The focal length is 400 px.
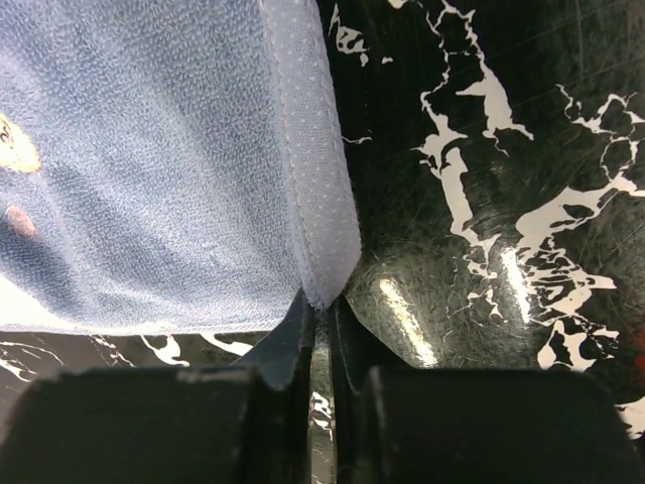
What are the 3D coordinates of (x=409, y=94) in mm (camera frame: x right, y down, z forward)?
(21, -38, 97)

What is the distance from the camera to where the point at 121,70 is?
10.5cm

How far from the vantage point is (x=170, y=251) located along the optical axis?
14.4 cm

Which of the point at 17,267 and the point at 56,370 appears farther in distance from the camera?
the point at 56,370

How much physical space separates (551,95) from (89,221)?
14.8 centimetres

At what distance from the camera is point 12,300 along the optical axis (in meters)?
0.180

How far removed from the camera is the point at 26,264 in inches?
6.28

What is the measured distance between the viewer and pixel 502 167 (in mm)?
105

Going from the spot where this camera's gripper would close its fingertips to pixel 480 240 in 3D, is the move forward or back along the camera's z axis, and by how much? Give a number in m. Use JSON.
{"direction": "back", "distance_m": 0.028}

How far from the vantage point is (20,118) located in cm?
12.0

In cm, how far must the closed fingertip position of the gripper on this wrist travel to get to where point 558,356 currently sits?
9.3

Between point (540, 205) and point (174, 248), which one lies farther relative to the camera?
point (174, 248)

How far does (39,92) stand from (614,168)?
0.159 meters

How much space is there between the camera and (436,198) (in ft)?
0.376

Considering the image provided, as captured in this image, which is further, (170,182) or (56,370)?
(56,370)

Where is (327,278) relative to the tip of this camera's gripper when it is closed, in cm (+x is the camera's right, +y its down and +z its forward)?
(0.2, -0.9, -1.7)

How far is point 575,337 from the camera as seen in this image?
0.141 meters

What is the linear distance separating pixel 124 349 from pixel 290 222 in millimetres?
140

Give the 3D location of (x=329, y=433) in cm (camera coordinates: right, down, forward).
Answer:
(0.1, 10.8, 22.8)

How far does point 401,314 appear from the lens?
15.0 cm

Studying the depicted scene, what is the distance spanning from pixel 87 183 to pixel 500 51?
12.9 cm

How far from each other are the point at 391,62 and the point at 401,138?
0.020m

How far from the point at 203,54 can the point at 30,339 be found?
0.208m

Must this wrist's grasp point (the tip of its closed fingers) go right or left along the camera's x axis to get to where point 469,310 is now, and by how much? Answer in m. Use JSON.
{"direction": "right", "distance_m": 0.053}

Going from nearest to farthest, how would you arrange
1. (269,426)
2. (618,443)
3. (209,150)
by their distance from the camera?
(618,443) → (269,426) → (209,150)

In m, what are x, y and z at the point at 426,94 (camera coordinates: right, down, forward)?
(0.025, -0.037, 0.096)

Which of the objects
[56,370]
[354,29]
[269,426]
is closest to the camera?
[269,426]
